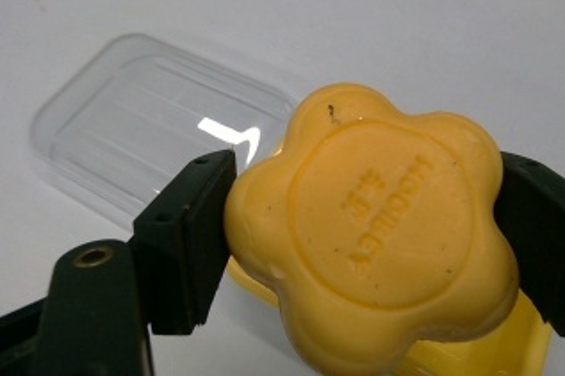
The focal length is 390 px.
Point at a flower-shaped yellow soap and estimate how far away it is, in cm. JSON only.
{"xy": [362, 232], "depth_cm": 7.1}
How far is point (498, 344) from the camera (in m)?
0.152
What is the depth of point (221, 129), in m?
0.224
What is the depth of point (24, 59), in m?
0.254
